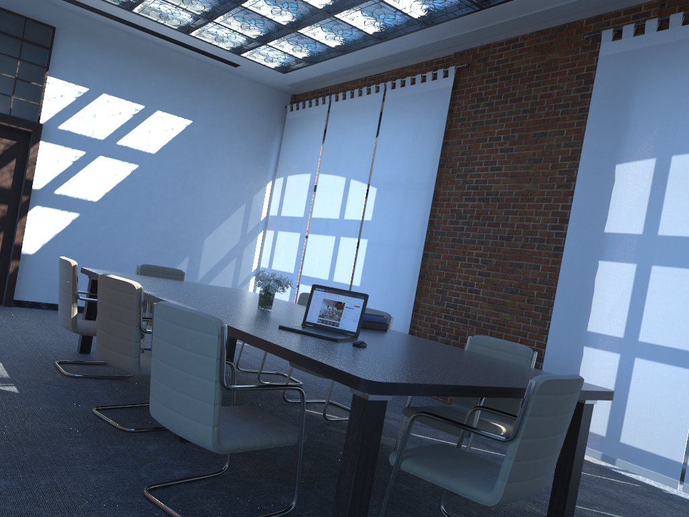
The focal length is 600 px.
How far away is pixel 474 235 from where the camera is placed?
6.45m

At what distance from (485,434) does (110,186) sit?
293 inches

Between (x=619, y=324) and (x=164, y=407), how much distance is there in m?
3.87

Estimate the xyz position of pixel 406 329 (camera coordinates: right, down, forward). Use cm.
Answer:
(72, 55, 698)

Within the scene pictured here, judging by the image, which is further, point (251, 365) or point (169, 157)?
point (169, 157)

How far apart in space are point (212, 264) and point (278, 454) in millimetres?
6201

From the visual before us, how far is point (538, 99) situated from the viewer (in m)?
6.02

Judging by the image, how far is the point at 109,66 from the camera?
8.29 metres

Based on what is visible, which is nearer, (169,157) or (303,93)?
(169,157)

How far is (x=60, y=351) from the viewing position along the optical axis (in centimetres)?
562

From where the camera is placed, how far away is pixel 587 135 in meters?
5.44

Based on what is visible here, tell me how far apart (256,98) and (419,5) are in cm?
419

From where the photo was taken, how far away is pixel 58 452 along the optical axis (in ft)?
10.3

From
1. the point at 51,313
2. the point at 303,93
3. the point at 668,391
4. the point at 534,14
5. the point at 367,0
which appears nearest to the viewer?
the point at 668,391

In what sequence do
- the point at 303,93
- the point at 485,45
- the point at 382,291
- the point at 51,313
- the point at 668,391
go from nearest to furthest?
the point at 668,391 → the point at 485,45 → the point at 382,291 → the point at 51,313 → the point at 303,93

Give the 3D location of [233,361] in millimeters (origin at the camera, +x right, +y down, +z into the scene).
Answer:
(-1248, 883, 6682)

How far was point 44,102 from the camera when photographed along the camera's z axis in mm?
7862

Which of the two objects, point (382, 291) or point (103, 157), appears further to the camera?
point (103, 157)

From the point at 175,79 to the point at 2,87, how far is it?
2304mm

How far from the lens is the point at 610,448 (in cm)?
489

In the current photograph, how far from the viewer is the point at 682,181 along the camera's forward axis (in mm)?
4723

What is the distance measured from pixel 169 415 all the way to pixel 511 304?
4.13m

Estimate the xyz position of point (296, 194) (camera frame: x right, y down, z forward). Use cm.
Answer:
(-75, -138, 933)
